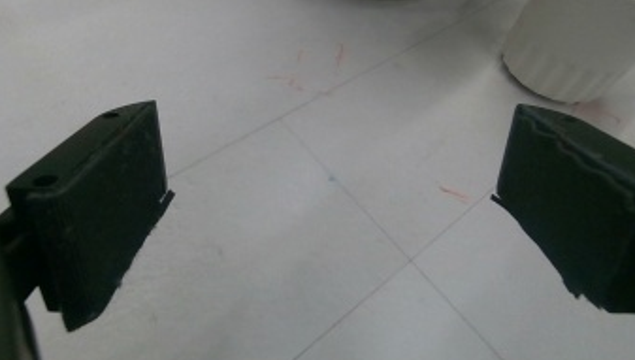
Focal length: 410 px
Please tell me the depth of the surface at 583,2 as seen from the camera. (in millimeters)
about 185 mm

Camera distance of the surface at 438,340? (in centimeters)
about 15.7 cm

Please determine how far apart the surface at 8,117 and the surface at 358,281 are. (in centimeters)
about 17.7 cm

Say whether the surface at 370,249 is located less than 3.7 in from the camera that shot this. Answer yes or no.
no

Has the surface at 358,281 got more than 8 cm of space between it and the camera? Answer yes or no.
yes

